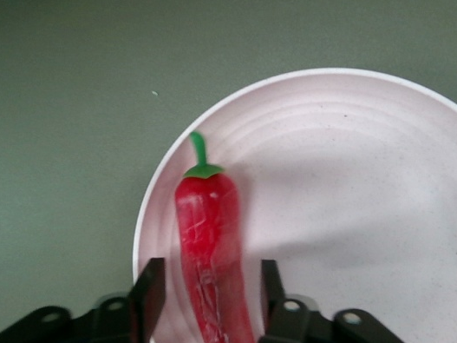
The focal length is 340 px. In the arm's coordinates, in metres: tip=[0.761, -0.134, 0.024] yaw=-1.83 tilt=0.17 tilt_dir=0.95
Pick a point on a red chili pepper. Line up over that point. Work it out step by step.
Red chili pepper: pixel (210, 236)
Where the gripper would land: (212, 276)
Offset right in the image: about 0.000 m
Offset up in the image: about 0.021 m
Image right, in the arm's axes = (cos(yaw), sin(yaw)) = (cos(-1.83), sin(-1.83)) = (-0.256, -0.967)
Image up, in the arm's axes = (-sin(yaw), cos(yaw)) = (0.967, -0.256)
Move = offset right * image right + offset up * image up = 0.000 * (-0.256, -0.967) + 0.021 * (0.967, -0.256) = (0.020, -0.005) m
Goal = tip + move = (0.761, -0.134) + (0.020, -0.005) = (0.781, -0.139) m
Distance to move = sqrt(0.020^2 + (-0.005)^2) = 0.021 m
Lined up before the move (within 0.02 m)? 0.021 >= 0.02, so no
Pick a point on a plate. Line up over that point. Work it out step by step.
Plate: pixel (369, 199)
Where the gripper would land: (212, 276)
Offset right in the image: about 0.079 m
Offset up in the image: about 0.034 m
Image right, in the arm's axes = (cos(yaw), sin(yaw)) = (cos(-1.83), sin(-1.83)) = (-0.256, -0.967)
Image up, in the arm's axes = (-sin(yaw), cos(yaw)) = (0.967, -0.256)
Move = offset right * image right + offset up * image up = 0.079 * (-0.256, -0.967) + 0.034 * (0.967, -0.256) = (0.013, -0.085) m
Goal = tip + move = (0.761, -0.134) + (0.013, -0.085) = (0.774, -0.219) m
Distance to move = sqrt(0.013^2 + (-0.085)^2) = 0.086 m
Lined up before the move (within 0.02 m)? 0.086 >= 0.02, so no
